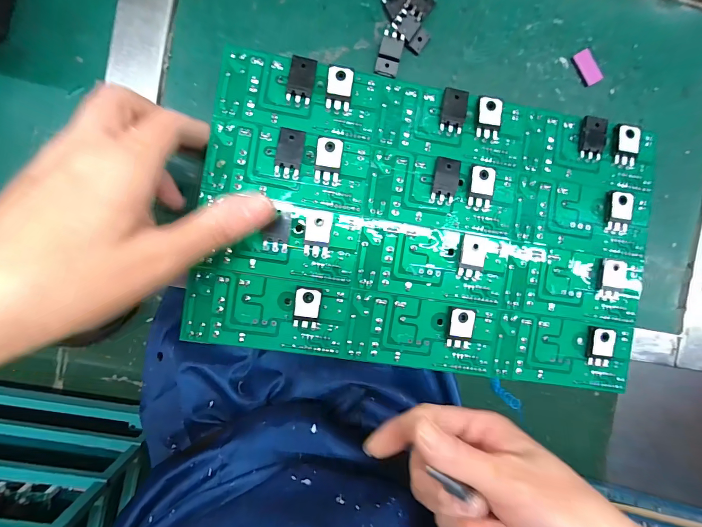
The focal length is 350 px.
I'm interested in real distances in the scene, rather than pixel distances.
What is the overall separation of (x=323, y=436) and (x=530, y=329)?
0.168 metres

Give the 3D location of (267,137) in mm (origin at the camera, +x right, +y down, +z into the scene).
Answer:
(-50, -75, 206)

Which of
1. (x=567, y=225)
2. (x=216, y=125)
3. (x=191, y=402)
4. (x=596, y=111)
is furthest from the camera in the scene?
(x=191, y=402)

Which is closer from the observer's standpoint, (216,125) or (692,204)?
(216,125)

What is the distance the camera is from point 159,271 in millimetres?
147

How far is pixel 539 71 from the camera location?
0.828 feet

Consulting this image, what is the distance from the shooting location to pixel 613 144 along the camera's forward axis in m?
0.226

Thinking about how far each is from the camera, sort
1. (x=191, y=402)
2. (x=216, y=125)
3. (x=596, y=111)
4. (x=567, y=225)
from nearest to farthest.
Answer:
(x=216, y=125)
(x=567, y=225)
(x=596, y=111)
(x=191, y=402)

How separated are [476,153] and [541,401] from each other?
1126 millimetres

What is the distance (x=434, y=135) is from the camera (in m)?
0.216

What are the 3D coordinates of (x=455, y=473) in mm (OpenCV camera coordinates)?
(56, 111, 183)

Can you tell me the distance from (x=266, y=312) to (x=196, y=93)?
0.505 feet

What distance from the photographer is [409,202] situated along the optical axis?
8.39 inches

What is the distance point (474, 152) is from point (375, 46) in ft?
0.336

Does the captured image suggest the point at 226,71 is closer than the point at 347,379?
Yes

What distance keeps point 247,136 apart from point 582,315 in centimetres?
23.9

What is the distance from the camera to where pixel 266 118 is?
207 millimetres

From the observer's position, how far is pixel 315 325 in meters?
0.209

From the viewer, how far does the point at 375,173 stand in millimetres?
211

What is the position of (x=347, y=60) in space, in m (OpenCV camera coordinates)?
(-0.002, -0.140, 0.238)

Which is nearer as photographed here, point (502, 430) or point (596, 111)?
point (502, 430)

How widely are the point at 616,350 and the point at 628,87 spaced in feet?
0.637

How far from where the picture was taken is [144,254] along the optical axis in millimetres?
143
